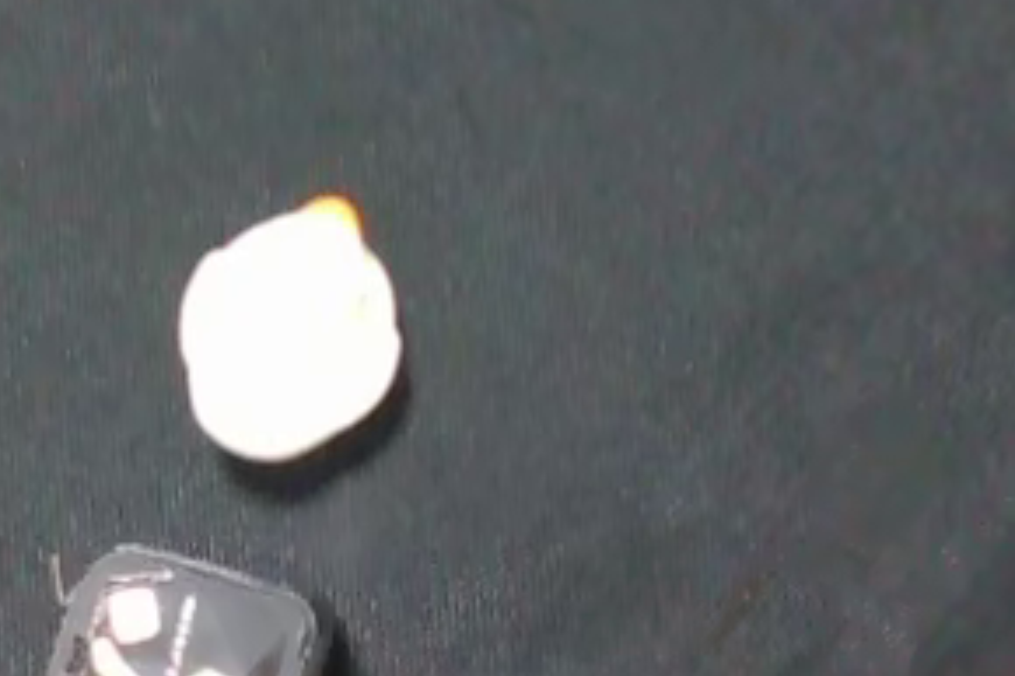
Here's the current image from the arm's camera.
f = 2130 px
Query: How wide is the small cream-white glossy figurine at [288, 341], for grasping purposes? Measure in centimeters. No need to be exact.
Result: 5
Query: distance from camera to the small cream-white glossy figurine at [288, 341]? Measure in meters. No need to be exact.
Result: 0.44
